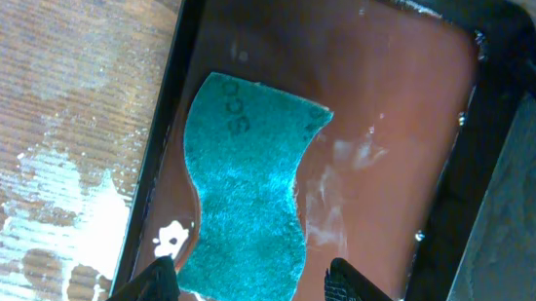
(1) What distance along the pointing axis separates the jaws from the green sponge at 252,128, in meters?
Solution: 0.078 meters more.
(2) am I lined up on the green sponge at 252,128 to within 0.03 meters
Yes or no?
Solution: yes
